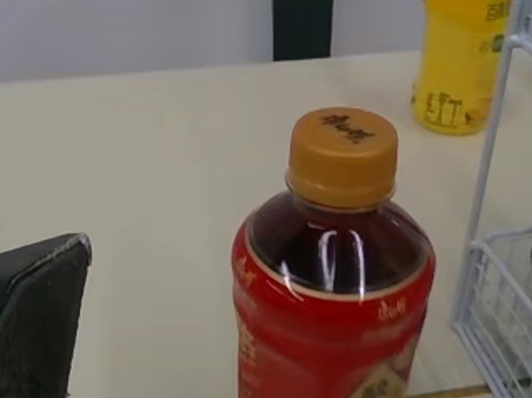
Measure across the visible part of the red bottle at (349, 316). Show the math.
Actual size ≈ 5.5 cm
Edges: (235, 316), (424, 316)
Size in pixels = 424 − 235 = 189 px
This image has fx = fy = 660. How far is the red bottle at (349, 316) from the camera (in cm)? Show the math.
Distance from the camera = focal length × actual size ÷ size in pixels = 660 × 5.5 ÷ 189 = 19.2 cm
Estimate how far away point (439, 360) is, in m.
0.308
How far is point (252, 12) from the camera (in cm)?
72.8
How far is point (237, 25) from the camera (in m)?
0.733
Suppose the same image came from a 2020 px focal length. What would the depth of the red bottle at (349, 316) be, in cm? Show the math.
Distance from the camera = focal length × actual size ÷ size in pixels = 2020 × 5.5 ÷ 189 = 58.8 cm
